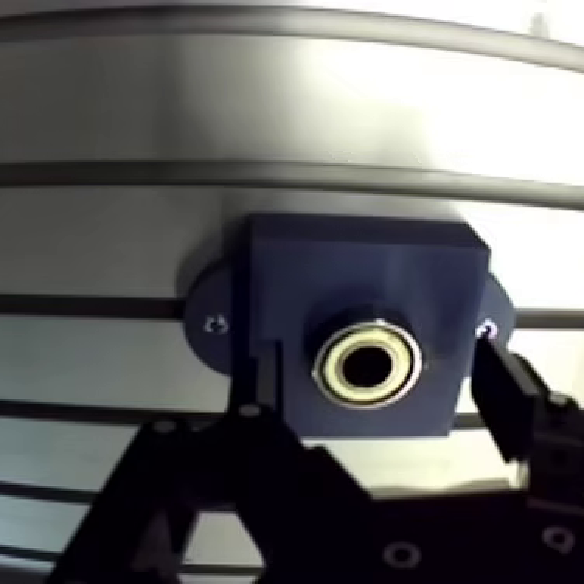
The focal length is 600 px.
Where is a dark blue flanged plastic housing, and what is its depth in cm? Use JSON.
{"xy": [359, 264], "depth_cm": 17.8}
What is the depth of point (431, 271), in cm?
18.0
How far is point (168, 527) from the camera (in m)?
0.109
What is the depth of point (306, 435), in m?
0.205
